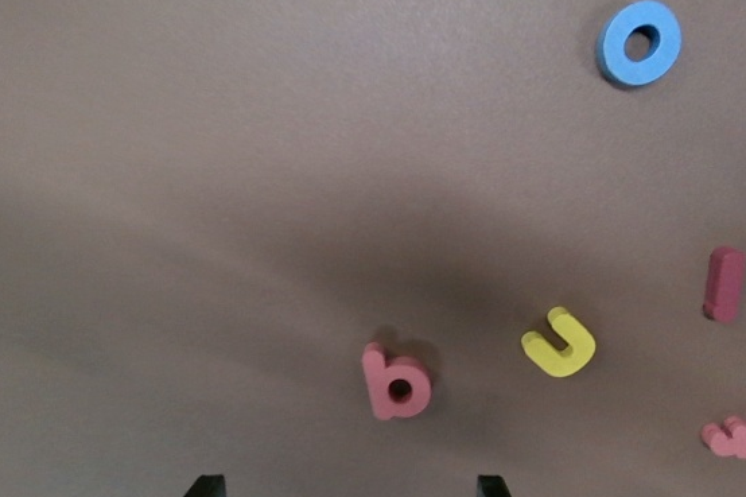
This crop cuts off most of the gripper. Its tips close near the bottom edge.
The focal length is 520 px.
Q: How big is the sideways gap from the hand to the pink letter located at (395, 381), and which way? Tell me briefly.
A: About 1.5 cm to the right, I think.
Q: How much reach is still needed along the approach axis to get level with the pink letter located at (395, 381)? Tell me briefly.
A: Estimated 5.4 cm.
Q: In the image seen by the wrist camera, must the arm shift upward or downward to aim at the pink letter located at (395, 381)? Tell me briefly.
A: Looks like up.
